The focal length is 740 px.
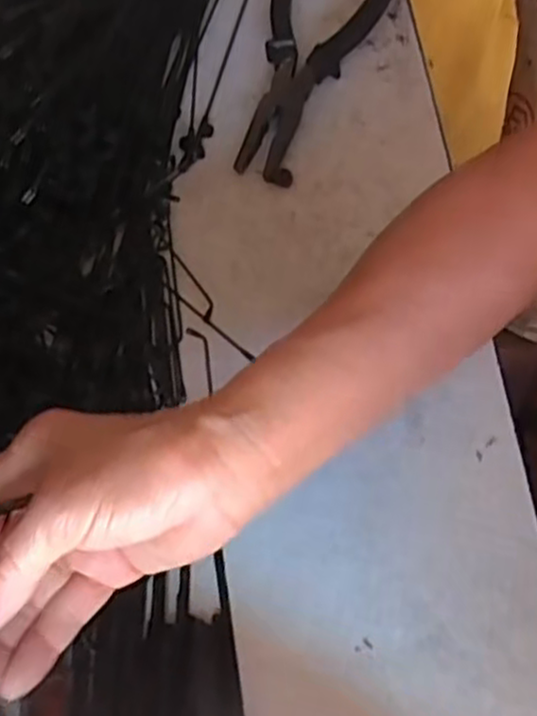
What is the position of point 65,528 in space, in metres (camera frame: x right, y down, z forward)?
(-0.068, 0.056, 0.264)

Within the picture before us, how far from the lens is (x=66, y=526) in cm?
26.3

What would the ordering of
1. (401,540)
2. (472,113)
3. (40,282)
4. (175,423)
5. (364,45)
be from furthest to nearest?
(472,113) → (364,45) → (40,282) → (401,540) → (175,423)

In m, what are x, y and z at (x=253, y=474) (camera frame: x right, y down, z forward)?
(-0.005, 0.041, 0.277)

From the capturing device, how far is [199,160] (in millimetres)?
416

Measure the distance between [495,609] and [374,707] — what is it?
63 mm

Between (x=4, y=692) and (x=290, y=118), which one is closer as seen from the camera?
(x=4, y=692)

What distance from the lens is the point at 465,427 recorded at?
0.353 metres

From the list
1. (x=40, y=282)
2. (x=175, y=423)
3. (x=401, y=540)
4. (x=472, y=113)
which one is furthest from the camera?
(x=472, y=113)

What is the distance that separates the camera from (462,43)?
22.63 inches

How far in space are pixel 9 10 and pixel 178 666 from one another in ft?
1.103

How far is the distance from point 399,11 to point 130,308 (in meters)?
0.249

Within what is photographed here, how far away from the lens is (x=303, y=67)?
0.414 metres

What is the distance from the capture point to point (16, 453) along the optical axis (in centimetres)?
29.1

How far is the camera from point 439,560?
338mm

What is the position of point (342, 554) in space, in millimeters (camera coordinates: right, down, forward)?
(33, 85, 342)

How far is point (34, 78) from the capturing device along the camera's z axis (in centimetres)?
37.4

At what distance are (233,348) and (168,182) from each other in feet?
0.348

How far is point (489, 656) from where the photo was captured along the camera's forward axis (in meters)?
0.322

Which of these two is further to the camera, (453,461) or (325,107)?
(325,107)

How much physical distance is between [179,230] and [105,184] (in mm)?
48

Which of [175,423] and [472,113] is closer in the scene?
[175,423]

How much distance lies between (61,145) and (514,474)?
0.279 metres
